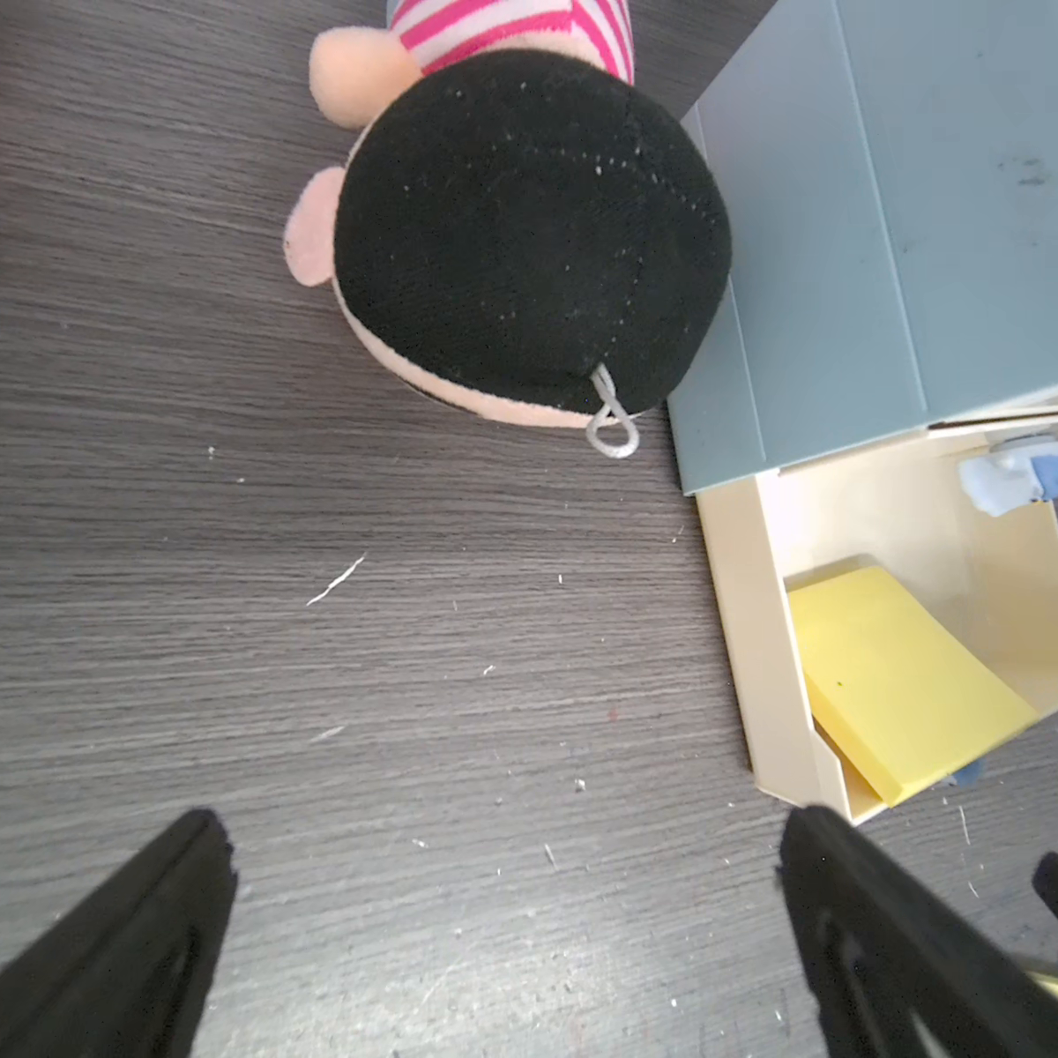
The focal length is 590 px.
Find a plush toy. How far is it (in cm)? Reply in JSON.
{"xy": [512, 233], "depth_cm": 13.8}
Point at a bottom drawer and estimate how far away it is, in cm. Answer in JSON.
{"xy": [877, 504], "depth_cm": 29.2}
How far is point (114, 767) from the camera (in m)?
0.171
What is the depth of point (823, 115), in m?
0.171
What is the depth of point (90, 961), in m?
0.068
